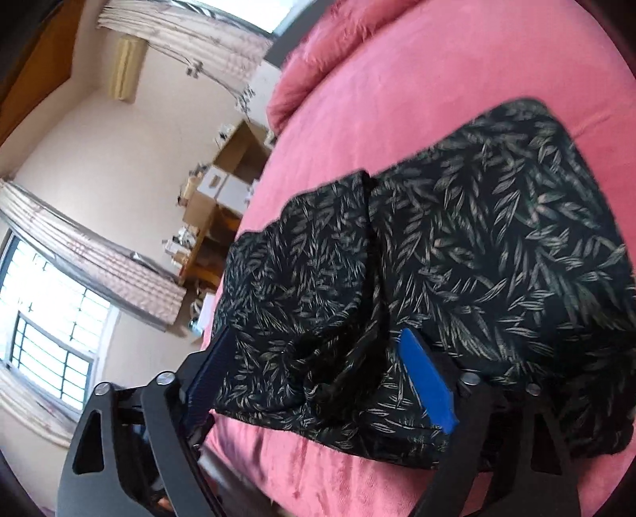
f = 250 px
Which one is more distant from the lens: point (221, 232) or point (410, 148)?

Point (221, 232).

How much distance separates the camera from point (343, 102)?

42 cm.

Ranking point (352, 442) and point (198, 210) by distance from the camera, which comes out farther?

Point (198, 210).

how far is point (221, 232) from point (343, 102) in real life

145 cm.

Please compare point (153, 195) and point (404, 463) and say which is nearer to the camera.

Point (404, 463).

how far away is point (153, 195) from point (352, 442)

221 cm.

Calculate the distance from point (410, 148) to point (404, 463).

23 cm.

